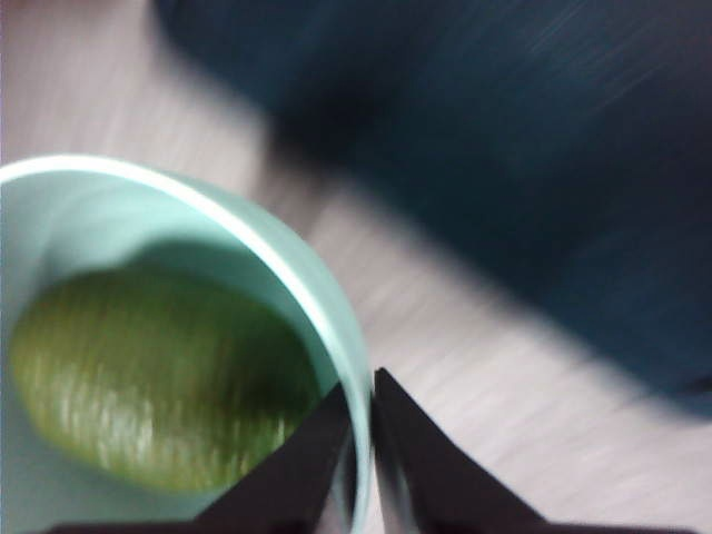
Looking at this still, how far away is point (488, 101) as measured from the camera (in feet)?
0.558

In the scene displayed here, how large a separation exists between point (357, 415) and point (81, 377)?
0.065m

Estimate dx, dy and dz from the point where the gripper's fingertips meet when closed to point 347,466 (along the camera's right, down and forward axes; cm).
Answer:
(-0.4, 0.8, -2.9)

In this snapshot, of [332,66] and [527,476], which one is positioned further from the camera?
[527,476]

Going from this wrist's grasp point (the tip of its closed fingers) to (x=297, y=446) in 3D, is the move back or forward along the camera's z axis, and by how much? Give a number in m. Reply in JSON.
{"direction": "back", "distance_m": 0.038}

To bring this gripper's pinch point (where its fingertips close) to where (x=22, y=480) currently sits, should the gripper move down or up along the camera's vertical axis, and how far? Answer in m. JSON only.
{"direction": "down", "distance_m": 0.027}

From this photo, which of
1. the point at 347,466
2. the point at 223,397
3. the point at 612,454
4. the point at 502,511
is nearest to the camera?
the point at 502,511

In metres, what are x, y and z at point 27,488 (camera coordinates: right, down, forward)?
(-0.089, 0.059, 0.132)

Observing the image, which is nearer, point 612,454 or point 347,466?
point 347,466

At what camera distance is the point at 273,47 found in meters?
0.180

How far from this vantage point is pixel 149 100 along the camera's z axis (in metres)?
0.198

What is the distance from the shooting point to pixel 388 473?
95 mm

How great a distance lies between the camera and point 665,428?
0.188m

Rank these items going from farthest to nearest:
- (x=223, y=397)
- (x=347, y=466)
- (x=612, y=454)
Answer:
(x=612, y=454), (x=223, y=397), (x=347, y=466)

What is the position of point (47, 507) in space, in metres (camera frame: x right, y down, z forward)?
(-0.084, 0.064, 0.133)

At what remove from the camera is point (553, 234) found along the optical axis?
6.94 inches

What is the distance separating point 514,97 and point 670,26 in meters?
0.049

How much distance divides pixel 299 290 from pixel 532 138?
11.4 cm

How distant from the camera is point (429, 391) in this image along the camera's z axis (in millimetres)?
203

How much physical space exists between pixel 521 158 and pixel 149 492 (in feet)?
0.511

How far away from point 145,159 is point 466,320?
144 millimetres

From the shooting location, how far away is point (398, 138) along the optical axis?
0.179 metres

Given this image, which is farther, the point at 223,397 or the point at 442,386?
the point at 442,386

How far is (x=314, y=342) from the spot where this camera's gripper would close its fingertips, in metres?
0.023

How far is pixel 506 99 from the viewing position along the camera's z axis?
0.554 feet

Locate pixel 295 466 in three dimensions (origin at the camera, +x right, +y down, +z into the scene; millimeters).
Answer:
(-11, 32, 79)

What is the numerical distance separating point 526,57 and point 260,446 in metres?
0.143
